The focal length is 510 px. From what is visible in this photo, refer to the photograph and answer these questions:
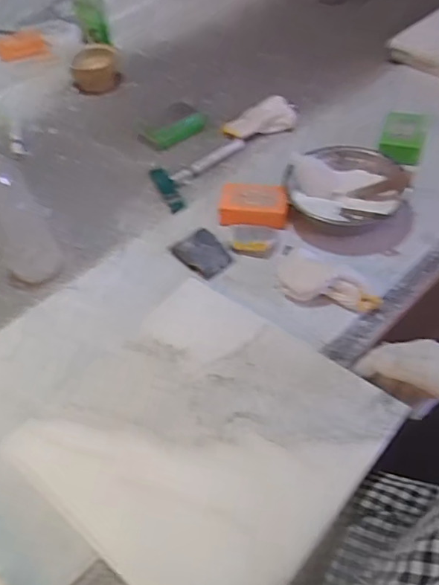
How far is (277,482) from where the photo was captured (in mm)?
481

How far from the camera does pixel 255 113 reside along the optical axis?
893mm

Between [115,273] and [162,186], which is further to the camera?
[162,186]

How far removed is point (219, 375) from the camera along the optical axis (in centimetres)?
55.8

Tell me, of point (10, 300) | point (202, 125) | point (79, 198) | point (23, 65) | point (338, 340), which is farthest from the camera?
point (23, 65)

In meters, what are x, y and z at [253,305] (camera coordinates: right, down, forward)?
(0.041, 0.018, 0.626)

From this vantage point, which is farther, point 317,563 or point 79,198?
point 79,198

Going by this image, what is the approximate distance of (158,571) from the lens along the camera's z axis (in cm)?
43.0

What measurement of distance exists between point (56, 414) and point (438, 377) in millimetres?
391

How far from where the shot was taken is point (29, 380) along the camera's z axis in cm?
57.0

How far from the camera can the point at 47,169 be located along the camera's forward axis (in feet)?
2.812

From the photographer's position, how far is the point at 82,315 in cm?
63.6

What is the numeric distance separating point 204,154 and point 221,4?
2.024 feet

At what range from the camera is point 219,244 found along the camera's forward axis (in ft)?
2.275

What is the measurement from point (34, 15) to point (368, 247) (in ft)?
3.217

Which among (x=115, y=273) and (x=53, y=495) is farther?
(x=115, y=273)

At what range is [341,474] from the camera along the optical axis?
47.9 centimetres

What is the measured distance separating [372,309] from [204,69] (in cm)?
65.0

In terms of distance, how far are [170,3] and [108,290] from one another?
877 millimetres

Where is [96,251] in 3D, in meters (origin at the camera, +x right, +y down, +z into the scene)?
(-0.175, -0.056, 0.725)

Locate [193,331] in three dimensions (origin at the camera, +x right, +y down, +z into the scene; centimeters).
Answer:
(-3.1, 4.7, 59.8)

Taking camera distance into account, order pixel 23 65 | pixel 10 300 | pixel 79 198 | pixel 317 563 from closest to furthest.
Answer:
1. pixel 317 563
2. pixel 10 300
3. pixel 79 198
4. pixel 23 65

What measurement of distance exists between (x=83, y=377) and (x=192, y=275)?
193mm
